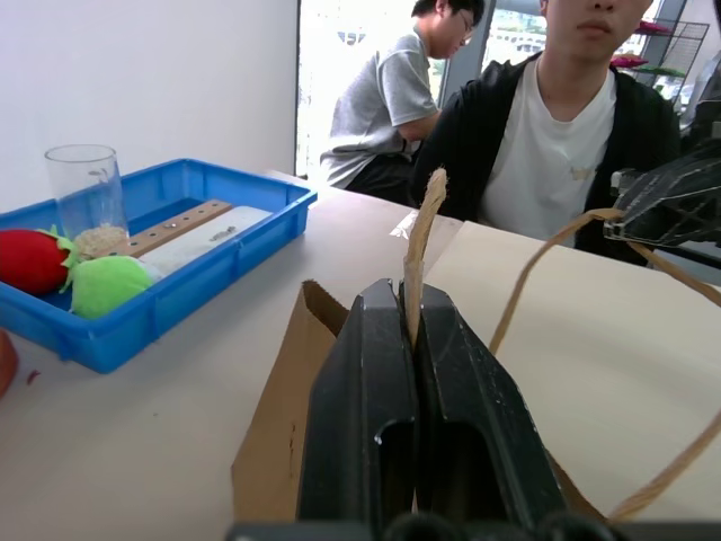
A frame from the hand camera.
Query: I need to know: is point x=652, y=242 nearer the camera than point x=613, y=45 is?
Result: Yes.
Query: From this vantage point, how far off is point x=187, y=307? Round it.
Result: 0.43 m.
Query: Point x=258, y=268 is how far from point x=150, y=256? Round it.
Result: 0.12 m.
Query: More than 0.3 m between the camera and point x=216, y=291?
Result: Yes.
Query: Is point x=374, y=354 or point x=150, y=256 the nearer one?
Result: Point x=374, y=354.
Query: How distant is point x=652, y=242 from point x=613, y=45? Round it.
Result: 0.80 m.
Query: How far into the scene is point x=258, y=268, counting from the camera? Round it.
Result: 0.53 m.
